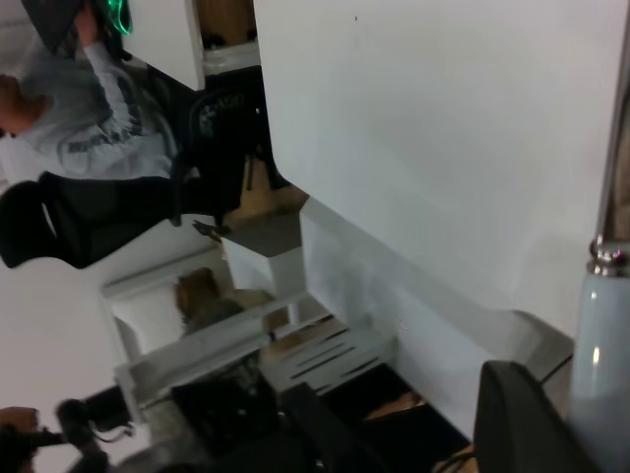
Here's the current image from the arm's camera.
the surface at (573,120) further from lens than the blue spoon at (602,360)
Yes.
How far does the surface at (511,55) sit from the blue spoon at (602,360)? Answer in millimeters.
Around 367 millimeters, point to point.
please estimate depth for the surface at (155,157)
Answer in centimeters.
The surface at (155,157) sits about 211.8 centimeters away.
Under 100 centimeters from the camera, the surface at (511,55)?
Yes.
